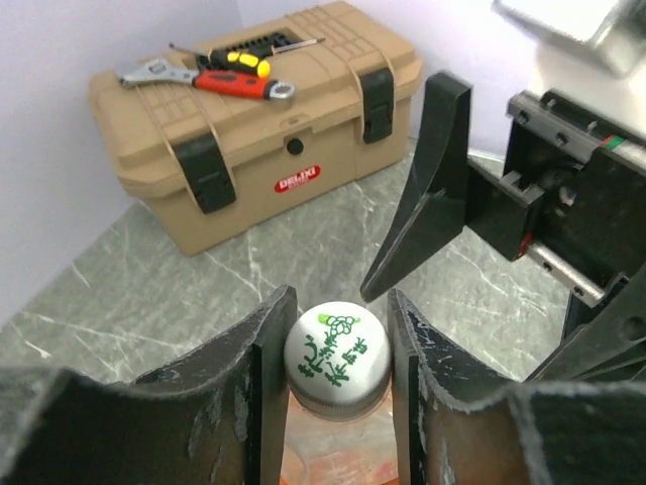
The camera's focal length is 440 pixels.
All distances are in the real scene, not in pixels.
The distance separating the spot at [361, 67] and the spot at [506, 221] is roughly 439 millimeters.
Measured from the camera, the spot at [315, 173] is 684 millimeters away.
The photo places the spot at [506, 221] at a depth of 221 millimeters.
The z-distance from the camera to the spot at [255, 37] is 668 millimeters.
The spot at [361, 67] lies at roughly 594 millimeters from the camera.
The spot at [616, 310] and the spot at [430, 380] sit about 120 millimeters from each other.
The direct distance between the spot at [255, 37] and the spot at [315, 173] works out to 221 millimeters.
